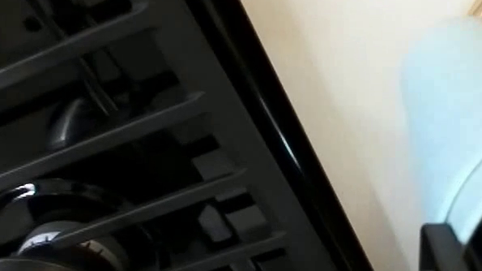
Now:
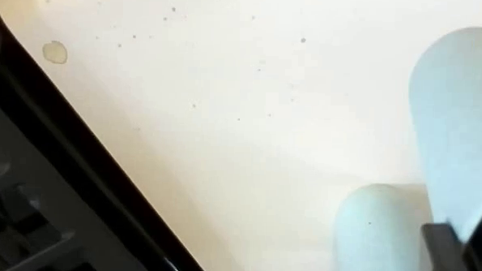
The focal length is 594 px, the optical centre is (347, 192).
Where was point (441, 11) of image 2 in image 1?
out of view
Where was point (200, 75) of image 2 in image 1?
out of view
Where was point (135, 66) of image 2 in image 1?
out of view
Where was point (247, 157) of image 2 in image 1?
out of view
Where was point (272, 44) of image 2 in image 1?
out of view
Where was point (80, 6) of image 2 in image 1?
out of view
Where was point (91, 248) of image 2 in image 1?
out of view
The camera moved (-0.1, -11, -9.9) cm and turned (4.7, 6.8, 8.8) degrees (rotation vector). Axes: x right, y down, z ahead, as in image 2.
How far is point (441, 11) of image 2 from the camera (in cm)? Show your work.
Same point in image 1: out of view, so can't triangulate
Estimated depth: about 35.7 cm
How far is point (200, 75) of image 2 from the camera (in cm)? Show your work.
Same point in image 1: out of view, so can't triangulate
Estimated depth: about 34.7 cm
